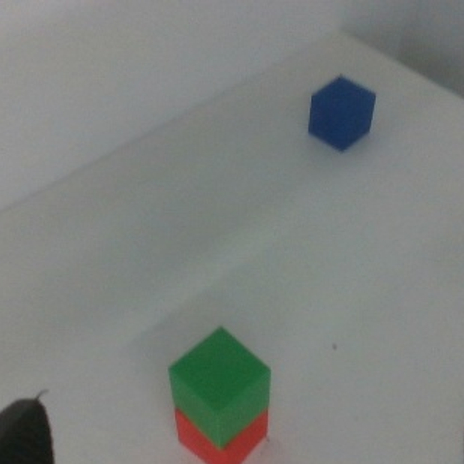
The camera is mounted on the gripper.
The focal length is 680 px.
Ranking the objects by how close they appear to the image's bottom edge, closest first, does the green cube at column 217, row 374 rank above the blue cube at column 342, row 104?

yes

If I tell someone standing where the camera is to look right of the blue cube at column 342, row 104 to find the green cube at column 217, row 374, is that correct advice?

no

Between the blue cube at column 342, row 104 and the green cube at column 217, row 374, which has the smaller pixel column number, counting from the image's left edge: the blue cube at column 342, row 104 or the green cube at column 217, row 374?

the green cube

